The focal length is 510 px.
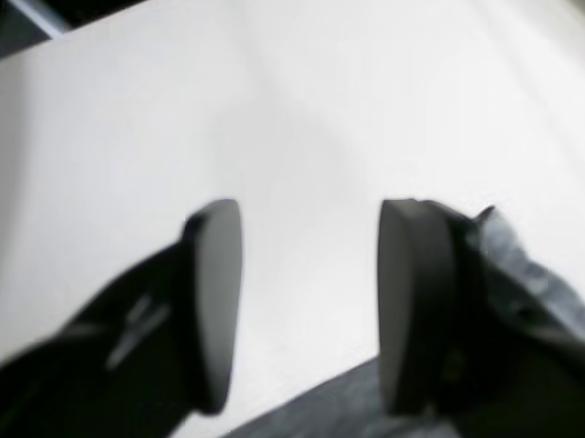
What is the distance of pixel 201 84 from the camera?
1.038 feet

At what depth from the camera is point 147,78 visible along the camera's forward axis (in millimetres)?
304

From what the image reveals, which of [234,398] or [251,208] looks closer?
[234,398]

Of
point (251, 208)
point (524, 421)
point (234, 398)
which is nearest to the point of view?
point (524, 421)

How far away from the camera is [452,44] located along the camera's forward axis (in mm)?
453

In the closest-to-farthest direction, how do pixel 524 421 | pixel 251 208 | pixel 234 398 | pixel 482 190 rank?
pixel 524 421 → pixel 234 398 → pixel 251 208 → pixel 482 190

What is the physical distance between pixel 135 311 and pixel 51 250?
163mm

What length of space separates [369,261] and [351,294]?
2.6 centimetres

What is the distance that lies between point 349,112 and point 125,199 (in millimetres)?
166

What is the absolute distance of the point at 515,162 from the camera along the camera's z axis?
39.1 cm

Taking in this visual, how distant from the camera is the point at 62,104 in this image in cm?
27.2

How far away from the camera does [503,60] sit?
472mm

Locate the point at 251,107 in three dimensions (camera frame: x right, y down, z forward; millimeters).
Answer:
(-24, -67, 320)

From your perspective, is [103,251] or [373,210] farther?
[373,210]

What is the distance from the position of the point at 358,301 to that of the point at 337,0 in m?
0.269

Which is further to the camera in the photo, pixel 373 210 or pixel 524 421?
pixel 373 210

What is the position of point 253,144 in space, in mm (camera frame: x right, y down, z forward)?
(-22, -42, 303)

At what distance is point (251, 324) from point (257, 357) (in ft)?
0.053

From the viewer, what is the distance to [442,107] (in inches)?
15.52

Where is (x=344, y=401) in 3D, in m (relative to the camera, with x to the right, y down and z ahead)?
(0.024, 0.085, 0.231)

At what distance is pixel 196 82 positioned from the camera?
316 millimetres

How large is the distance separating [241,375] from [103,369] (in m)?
0.158

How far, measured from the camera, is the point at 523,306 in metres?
0.080
